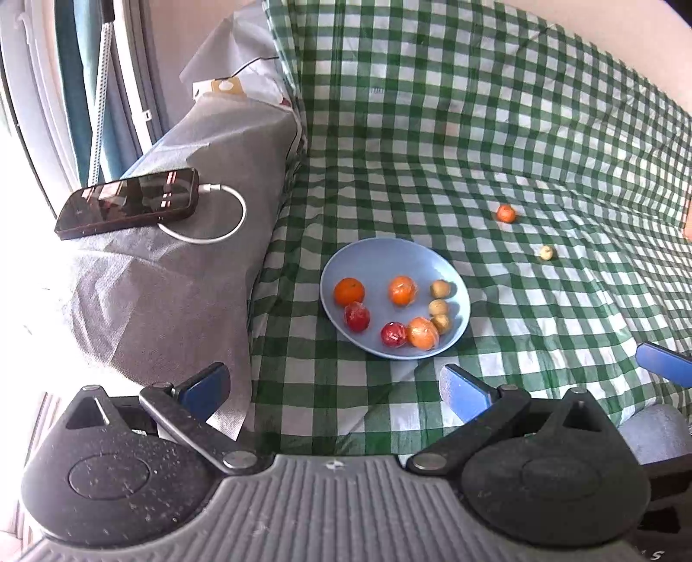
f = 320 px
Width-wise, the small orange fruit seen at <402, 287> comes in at 1.4 inches.
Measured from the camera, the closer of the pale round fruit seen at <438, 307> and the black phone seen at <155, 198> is the black phone.
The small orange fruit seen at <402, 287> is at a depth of 15.4 inches.
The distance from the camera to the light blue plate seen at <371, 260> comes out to 17.5 inches.
